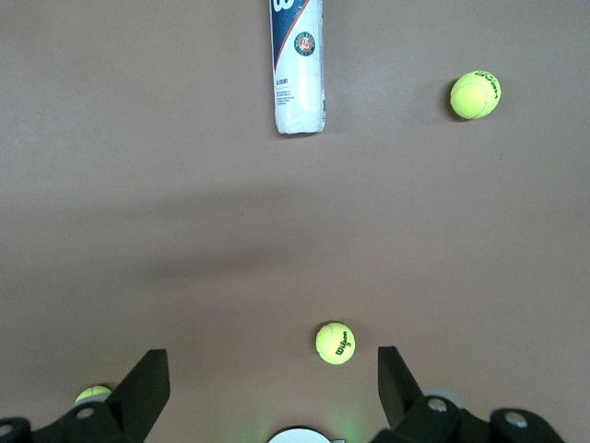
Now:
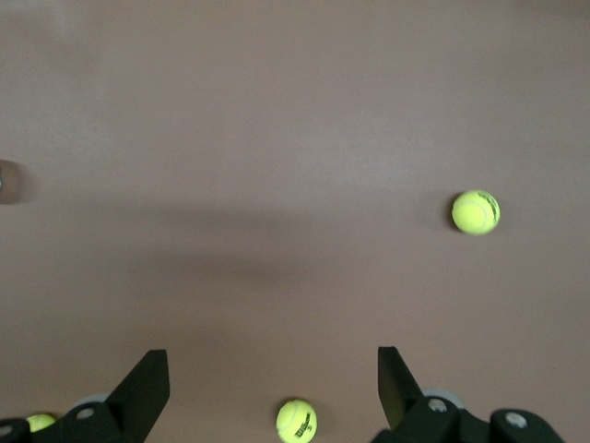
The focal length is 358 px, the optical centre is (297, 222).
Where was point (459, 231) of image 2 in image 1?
[461, 118]
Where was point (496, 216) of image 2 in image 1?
[497, 93]
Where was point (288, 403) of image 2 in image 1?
[323, 328]
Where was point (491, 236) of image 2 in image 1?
[495, 116]
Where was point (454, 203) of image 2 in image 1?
[452, 90]
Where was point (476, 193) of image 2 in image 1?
[473, 74]
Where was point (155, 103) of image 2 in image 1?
[117, 55]
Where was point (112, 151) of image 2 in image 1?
[88, 117]
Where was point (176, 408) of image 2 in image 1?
[218, 355]
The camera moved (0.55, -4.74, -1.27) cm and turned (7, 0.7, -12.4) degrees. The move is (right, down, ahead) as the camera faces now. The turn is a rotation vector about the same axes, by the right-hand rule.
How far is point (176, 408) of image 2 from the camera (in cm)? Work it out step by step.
Same point in image 1: (218, 355)
Lens distortion: small
Corrected for the turn = (218, 355) rotated by (-7, -0.7, 12.4) degrees = (176, 385)
Shift in y = 385 - 408 = -23 px
Pixels from centre = 385 - 222 = 163 px
Depth = (focal length * move down - pixels from centre * move ahead) / shift = (358 * (-4.74) - 163 * (-1.27)) / (-23) = (-1696.92 - (-207.01)) / (-23) = -1489.91 / (-23) = 64.8 cm
